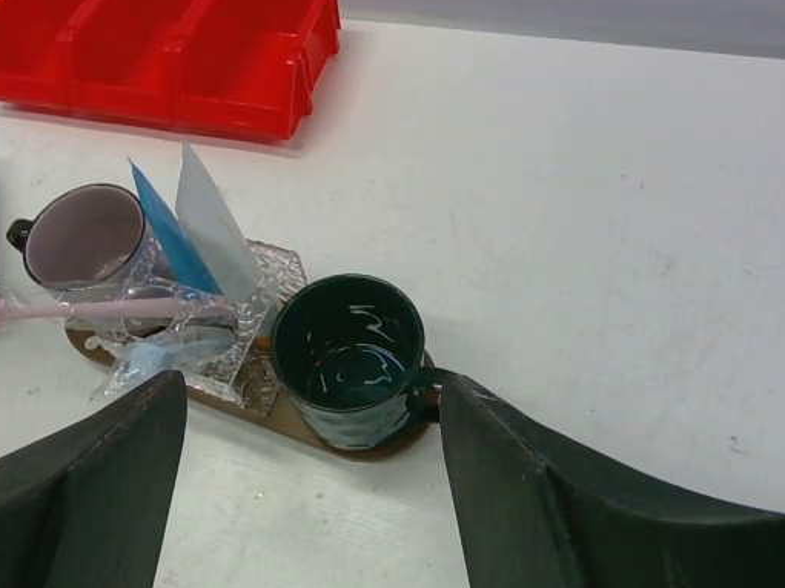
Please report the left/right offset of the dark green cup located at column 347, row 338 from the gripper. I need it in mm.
Right by 20 mm.
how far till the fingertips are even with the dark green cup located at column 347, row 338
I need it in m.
0.169 m.
